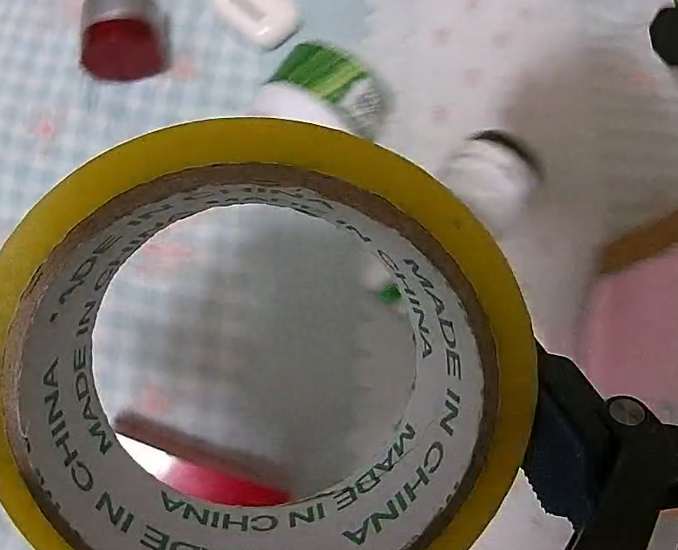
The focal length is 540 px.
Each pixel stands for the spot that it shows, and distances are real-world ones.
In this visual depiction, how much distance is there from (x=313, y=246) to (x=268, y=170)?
0.770 ft

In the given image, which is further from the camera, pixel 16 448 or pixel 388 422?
pixel 388 422

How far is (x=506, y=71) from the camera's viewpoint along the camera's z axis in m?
0.362

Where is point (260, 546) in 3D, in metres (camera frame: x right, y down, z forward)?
(-0.014, 0.058, 0.102)

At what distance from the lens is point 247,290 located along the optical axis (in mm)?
304

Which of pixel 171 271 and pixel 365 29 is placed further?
pixel 365 29

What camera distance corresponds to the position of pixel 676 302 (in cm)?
25.9

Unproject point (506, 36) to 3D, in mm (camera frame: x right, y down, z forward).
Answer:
(135, -175, 369)

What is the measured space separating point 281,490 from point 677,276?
0.807ft

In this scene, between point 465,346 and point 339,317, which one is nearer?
point 465,346

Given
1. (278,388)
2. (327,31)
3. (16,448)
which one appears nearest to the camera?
(16,448)

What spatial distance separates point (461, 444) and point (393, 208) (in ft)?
0.152

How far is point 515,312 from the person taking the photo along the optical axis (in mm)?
90

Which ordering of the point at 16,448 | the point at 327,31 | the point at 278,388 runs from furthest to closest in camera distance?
the point at 327,31, the point at 278,388, the point at 16,448

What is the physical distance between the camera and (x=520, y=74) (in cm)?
36.3

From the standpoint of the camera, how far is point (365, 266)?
0.318m

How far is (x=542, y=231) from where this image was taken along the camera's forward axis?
13.35 inches

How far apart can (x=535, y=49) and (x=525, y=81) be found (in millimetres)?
35

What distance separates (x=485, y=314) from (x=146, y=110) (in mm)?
293

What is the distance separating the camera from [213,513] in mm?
111

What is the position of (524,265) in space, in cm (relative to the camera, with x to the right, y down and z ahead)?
(12.0, -0.2, 33.3)

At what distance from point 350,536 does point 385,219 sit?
0.212 feet

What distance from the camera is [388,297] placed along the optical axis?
1.036 feet
